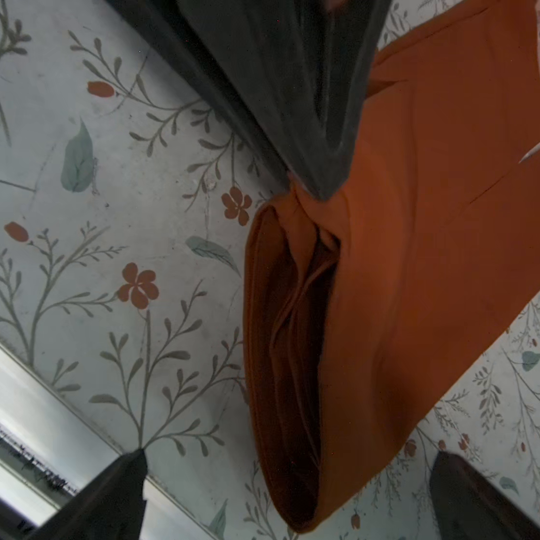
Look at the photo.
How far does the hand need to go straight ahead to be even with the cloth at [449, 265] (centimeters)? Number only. 17.3
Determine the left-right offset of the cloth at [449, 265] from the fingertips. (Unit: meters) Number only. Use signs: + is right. 0.117
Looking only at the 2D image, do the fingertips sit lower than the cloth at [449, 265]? yes
